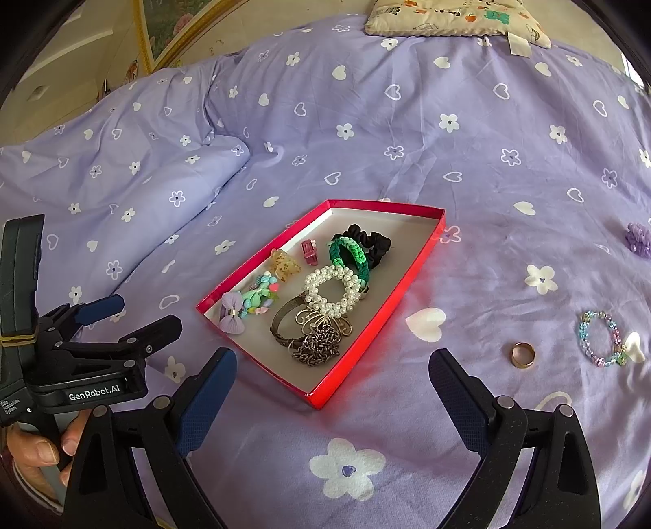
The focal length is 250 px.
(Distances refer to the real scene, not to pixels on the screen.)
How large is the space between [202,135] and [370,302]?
86.6 centimetres

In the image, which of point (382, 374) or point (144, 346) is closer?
point (144, 346)

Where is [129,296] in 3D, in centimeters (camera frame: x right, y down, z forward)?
(-41.7, 3.9, 39.8)

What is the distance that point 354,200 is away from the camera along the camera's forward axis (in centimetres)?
39.7

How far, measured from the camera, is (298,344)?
8.84 inches

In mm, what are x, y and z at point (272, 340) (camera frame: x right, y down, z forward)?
(-58, 64, 246)

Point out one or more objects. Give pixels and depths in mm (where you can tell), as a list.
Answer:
- red box lid [426, 249]: 260 mm
- patterned pillow [447, 16]
- purple bow [230, 315]: 266 mm
- pastel bead bracelet [600, 339]
- pearl bracelet [332, 291]
- gold ring [522, 355]

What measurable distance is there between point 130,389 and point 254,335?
0.17m

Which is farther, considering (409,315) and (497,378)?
(409,315)

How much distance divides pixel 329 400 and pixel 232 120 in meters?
0.83

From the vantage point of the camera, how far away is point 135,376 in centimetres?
9.2

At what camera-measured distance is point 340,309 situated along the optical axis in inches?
8.95

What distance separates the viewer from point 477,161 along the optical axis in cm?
37.8

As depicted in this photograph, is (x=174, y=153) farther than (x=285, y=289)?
Yes

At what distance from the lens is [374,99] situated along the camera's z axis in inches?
17.39

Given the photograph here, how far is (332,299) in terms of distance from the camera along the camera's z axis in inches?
10.01

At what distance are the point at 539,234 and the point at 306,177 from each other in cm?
47.1

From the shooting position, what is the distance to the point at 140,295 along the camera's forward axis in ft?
1.28
